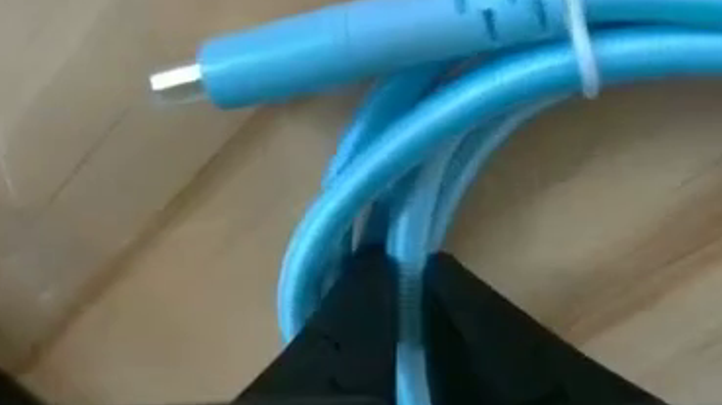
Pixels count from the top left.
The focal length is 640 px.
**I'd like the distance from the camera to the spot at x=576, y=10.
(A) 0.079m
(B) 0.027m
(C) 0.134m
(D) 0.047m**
A

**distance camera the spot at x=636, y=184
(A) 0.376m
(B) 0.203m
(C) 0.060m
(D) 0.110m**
D

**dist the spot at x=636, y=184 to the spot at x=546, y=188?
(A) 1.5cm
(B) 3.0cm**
A

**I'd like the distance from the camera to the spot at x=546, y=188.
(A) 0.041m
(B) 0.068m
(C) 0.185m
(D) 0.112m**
D

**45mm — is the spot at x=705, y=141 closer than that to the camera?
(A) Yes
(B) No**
B

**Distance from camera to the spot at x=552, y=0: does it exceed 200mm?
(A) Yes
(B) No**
B

